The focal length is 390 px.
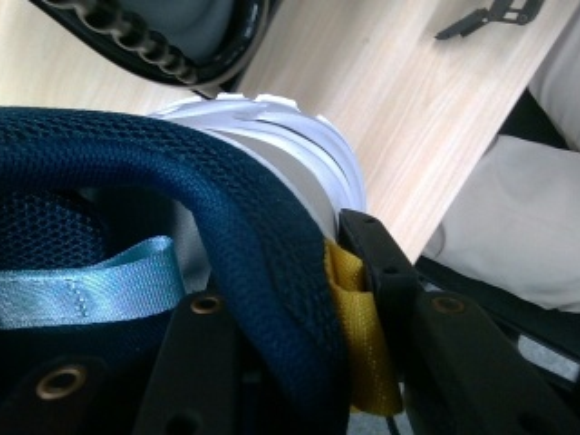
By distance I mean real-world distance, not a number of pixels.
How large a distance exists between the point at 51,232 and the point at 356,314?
0.071 metres

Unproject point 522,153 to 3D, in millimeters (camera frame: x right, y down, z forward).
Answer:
(291, -80, 506)

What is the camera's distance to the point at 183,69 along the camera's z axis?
0.829 feet

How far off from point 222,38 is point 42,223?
0.749 feet

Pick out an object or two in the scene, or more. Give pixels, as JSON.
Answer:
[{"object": "navy sneaker", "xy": [158, 207]}]

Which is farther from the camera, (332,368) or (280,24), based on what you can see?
(280,24)

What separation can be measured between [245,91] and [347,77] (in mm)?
98

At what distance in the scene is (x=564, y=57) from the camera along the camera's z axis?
0.476 meters

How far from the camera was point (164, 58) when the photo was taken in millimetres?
215

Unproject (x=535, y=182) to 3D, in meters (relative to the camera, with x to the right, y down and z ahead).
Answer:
(0.294, -0.042, 0.486)

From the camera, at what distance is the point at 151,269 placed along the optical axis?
0.096 m

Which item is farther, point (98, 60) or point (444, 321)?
point (98, 60)

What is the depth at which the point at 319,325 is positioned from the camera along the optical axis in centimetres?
7.2

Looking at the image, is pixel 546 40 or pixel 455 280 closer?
pixel 546 40

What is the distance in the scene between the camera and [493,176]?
19.31 inches

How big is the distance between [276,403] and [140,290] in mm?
47

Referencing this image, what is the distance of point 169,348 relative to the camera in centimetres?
6.2

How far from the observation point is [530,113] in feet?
1.824
